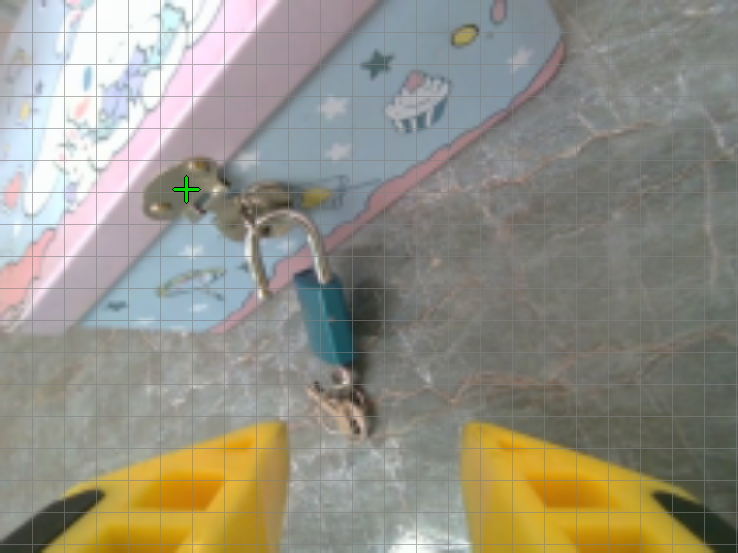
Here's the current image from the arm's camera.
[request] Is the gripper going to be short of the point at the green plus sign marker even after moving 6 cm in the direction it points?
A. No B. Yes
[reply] A. No
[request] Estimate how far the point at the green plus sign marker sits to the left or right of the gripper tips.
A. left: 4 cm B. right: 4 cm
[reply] A. left: 4 cm
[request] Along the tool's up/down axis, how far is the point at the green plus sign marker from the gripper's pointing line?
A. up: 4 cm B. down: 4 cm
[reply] A. up: 4 cm
